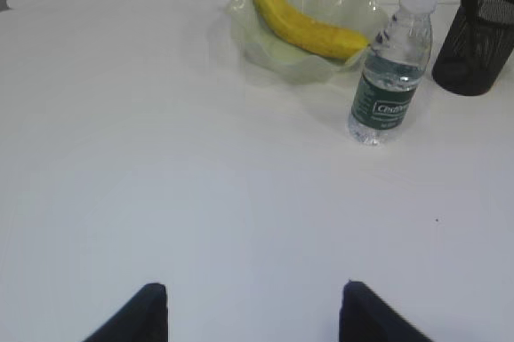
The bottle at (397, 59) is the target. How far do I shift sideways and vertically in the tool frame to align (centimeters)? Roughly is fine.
14 centimeters right, 5 centimeters up

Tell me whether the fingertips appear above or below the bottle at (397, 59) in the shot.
below

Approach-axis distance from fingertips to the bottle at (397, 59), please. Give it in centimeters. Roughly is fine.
35 centimeters

